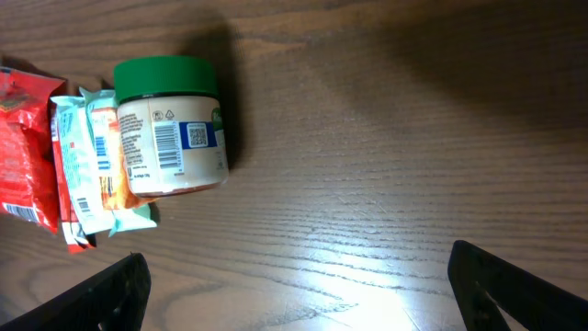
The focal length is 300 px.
> A box must be placed so both the red snack packet near [29, 201] and the jar are to its right in the image. Which one should it sit just beside, the red snack packet near [29, 201] or the jar?
the red snack packet
> Would the left-right distance between the jar and the red snack packet near [29, 201] start shrinking if the jar rolled toward the right of the picture?
no
> In a y-up frame laid over the photo, is the y component of the offset vector from the red snack packet near [29, 201] toward the jar negative or positive?
positive
> If you ran a tape measure from the lens to each object, which of the jar or the red snack packet near [29, 201] would give the smaller reading?
the jar
> If the camera faces along -z, as in OpenGL, which would have the larger z coordinate, the red snack packet near [29, 201] or the jar?
the jar
